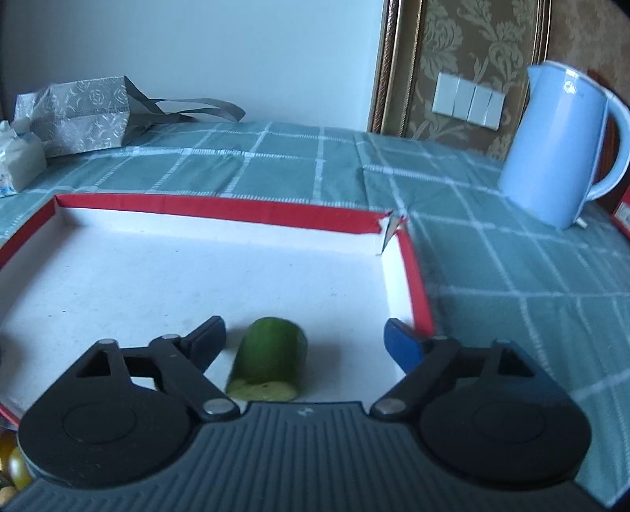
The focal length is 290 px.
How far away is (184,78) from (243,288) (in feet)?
2.024

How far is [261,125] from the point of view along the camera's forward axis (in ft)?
1.563

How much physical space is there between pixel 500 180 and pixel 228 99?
1.899 feet

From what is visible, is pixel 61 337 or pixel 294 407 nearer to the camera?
pixel 294 407

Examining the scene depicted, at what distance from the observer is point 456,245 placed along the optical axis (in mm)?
251

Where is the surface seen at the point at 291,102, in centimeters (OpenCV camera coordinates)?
(-2.9, -33.0, 59.5)

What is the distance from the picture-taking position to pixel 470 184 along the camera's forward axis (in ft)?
1.205

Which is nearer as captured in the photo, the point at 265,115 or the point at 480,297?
the point at 480,297

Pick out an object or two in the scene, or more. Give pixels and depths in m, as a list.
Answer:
- red box [221, 209]: 0.216 m

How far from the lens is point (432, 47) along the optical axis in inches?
17.53

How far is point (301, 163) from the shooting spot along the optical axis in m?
0.358

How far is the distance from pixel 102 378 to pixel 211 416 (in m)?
0.032

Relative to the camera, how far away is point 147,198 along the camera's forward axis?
213 mm

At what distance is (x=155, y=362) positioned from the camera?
7.4 cm

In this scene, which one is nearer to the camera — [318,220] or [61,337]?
[61,337]

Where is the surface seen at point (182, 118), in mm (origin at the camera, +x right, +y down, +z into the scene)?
(-228, -248, 477)

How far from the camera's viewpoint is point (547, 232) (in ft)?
0.975

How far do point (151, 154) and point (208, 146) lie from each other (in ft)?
0.279
